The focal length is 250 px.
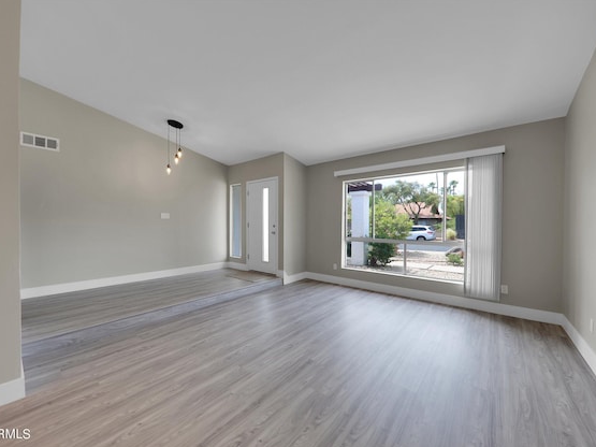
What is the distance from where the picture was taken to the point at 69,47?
296 cm

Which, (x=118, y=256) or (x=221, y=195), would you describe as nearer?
(x=118, y=256)

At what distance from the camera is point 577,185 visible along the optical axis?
2.65 m

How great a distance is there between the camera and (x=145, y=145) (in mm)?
4928

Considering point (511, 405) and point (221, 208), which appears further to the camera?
point (221, 208)

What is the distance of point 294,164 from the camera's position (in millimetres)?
5469

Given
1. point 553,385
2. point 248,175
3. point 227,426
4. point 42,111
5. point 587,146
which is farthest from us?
point 248,175

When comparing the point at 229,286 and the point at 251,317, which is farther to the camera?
the point at 229,286

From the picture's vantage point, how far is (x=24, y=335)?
2.42 m

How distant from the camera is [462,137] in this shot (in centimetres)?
381

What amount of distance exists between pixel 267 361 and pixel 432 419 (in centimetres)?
134

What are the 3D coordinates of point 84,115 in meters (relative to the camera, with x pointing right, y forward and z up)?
(-3.54, 4.18, 1.79)

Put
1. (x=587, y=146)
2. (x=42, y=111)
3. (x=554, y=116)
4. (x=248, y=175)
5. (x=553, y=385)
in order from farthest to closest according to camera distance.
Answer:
(x=248, y=175) → (x=42, y=111) → (x=554, y=116) → (x=587, y=146) → (x=553, y=385)

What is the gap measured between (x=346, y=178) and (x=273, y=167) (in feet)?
5.11

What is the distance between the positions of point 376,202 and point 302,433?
159 inches

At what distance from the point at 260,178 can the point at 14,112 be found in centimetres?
402

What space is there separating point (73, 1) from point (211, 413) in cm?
373

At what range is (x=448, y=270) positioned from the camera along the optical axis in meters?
4.10

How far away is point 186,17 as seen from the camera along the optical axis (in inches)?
92.7

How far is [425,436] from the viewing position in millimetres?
1472

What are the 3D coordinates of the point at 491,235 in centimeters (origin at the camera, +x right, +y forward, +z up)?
(271, 352, -17)

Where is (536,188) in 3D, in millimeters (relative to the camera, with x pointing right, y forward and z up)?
(3110, 3279, 457)

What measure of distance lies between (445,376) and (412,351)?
42 cm
